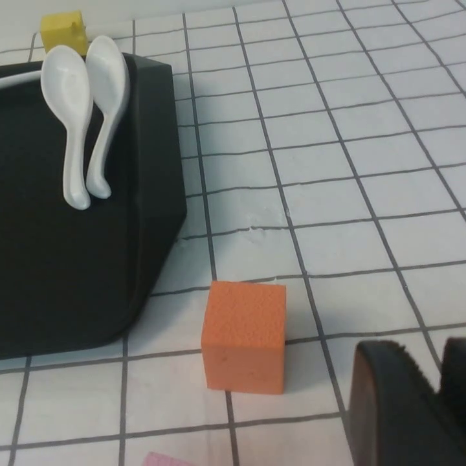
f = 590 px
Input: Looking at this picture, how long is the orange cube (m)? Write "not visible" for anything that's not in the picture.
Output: 0.047 m.
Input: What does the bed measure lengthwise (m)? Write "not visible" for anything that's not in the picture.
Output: not visible
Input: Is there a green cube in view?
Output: No.
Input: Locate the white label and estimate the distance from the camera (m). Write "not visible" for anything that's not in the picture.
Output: not visible
